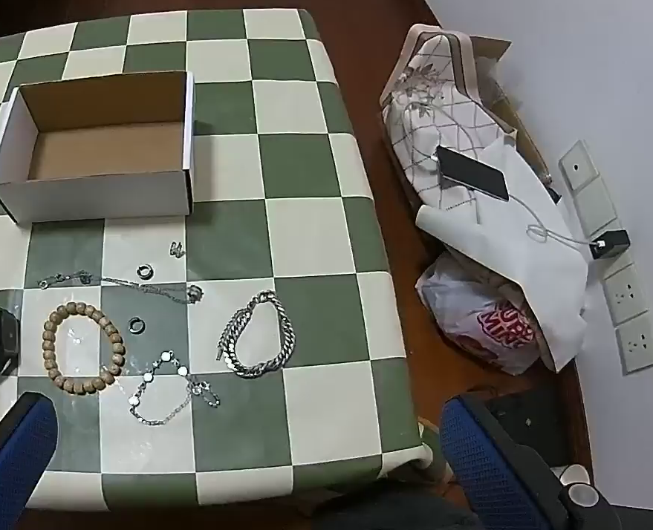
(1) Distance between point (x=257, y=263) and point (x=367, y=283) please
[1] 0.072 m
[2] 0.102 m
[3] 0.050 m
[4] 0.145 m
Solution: [2]
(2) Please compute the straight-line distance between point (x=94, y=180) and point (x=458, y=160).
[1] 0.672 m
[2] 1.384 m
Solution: [1]
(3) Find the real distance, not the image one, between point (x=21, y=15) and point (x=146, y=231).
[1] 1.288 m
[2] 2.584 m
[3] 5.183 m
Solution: [1]
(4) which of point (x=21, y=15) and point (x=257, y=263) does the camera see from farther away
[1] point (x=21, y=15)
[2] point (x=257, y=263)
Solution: [1]
